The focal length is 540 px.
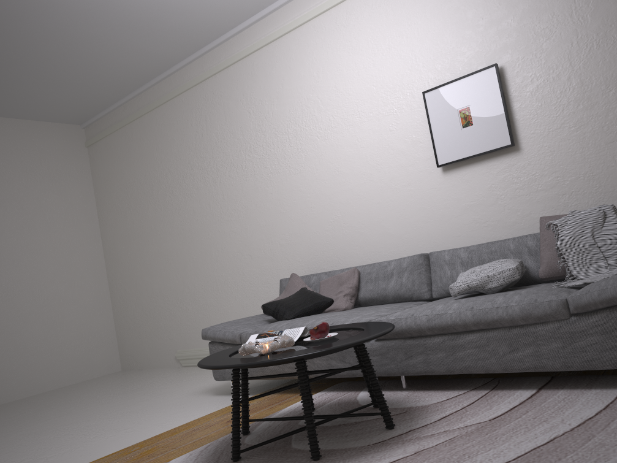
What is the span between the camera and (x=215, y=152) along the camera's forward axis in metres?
5.60

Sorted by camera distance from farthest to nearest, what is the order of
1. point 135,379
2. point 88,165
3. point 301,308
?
point 88,165
point 135,379
point 301,308

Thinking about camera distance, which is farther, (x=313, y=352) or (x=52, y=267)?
(x=52, y=267)

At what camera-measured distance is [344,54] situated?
4.50 metres

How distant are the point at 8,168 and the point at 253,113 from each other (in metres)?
3.21

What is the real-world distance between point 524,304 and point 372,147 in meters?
2.17

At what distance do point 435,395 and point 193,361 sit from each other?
3790 mm

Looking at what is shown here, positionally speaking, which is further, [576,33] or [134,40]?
[134,40]

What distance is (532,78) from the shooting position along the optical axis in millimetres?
3540

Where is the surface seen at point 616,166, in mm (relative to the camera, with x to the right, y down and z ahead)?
(1883, -397, 3243)

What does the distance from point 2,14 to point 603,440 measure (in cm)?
493

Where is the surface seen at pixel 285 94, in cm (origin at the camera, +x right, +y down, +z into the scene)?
(-21, -124, 495)

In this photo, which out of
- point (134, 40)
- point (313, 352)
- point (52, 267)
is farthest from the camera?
point (52, 267)

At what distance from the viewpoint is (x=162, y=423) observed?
3490 millimetres

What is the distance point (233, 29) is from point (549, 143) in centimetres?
320

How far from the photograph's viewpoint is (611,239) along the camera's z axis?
2.81m

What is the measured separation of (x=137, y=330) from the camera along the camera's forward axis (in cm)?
671

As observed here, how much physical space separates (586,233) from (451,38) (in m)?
1.78

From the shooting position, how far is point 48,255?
659 cm

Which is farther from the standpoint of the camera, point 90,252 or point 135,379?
point 90,252

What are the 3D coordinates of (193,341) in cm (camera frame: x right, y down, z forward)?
(-125, 121, 601)

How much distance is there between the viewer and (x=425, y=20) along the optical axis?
4.01 meters

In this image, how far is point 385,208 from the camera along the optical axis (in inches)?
170
